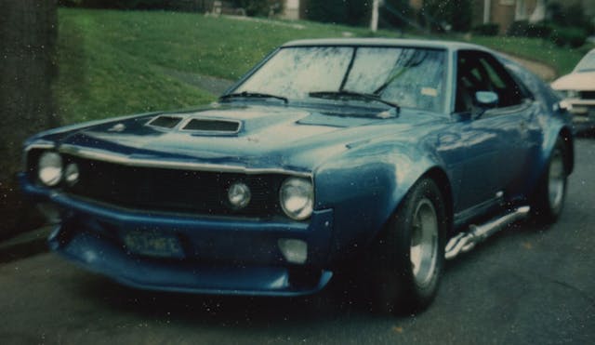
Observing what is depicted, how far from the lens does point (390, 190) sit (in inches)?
152

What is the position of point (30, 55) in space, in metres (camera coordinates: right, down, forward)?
(-1.92, -0.84, 5.69)

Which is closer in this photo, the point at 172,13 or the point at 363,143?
the point at 363,143

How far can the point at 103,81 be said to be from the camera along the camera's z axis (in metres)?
11.9

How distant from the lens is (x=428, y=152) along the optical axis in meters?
4.30

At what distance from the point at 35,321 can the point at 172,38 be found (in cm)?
1964

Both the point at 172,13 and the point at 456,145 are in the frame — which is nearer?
the point at 456,145

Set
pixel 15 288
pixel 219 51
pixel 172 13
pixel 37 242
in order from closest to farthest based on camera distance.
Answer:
1. pixel 15 288
2. pixel 37 242
3. pixel 219 51
4. pixel 172 13

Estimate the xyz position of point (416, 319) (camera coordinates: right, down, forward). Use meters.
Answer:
(0.62, 0.76, 4.12)

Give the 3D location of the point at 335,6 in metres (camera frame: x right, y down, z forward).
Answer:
(1.86, -8.19, 39.19)

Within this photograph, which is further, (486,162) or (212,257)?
(486,162)

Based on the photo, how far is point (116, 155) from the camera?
3867 millimetres

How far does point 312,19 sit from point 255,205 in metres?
37.9

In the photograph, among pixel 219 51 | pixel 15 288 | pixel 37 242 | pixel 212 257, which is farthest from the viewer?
pixel 219 51

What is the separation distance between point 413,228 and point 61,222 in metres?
1.91

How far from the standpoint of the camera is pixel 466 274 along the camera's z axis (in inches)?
198

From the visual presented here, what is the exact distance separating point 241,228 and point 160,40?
19.4 metres

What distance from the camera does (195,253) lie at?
3.71 metres

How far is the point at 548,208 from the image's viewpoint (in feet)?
20.9

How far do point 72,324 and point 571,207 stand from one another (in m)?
4.98

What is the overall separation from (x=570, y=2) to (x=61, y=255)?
105ft

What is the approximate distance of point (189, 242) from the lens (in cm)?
369

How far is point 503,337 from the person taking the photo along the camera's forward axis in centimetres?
386
